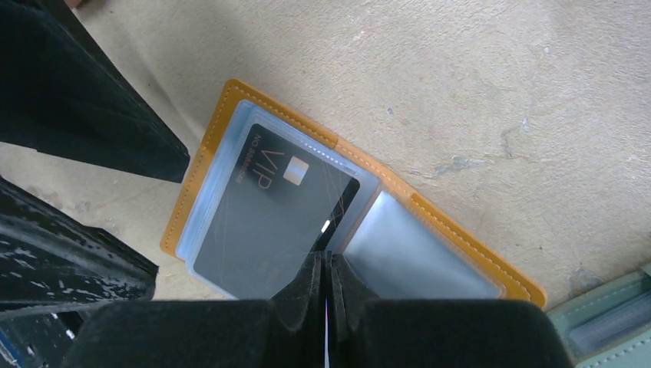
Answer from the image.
(1) which object is farther from the fingertips, the green wallet or the card holder near <417, 257>? just the name please.
Solution: The green wallet
(2) To get the card holder near <417, 257> to the dark credit card, which way does it have to go in the frame: down or up?
Solution: Up
(3) Which sideways move, left or right, gets the gripper away from the dark credit card?
Solution: Right
